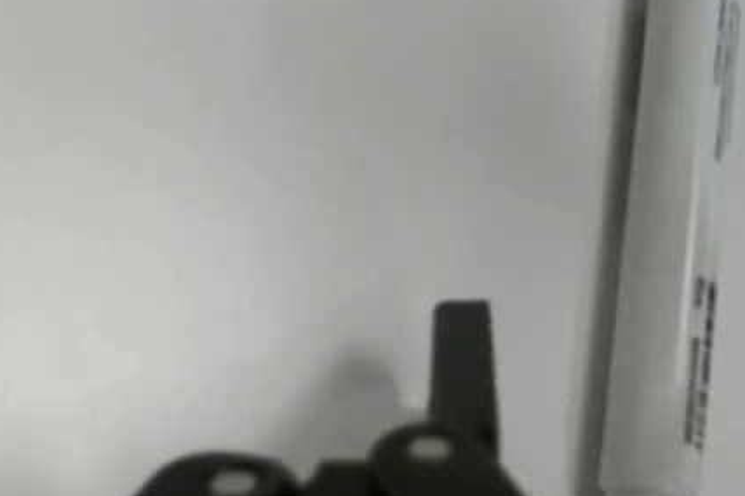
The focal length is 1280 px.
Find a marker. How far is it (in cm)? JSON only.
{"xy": [684, 107], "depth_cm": 21.2}
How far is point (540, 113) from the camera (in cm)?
20.3
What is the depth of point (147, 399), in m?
0.163
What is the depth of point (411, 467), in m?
0.121
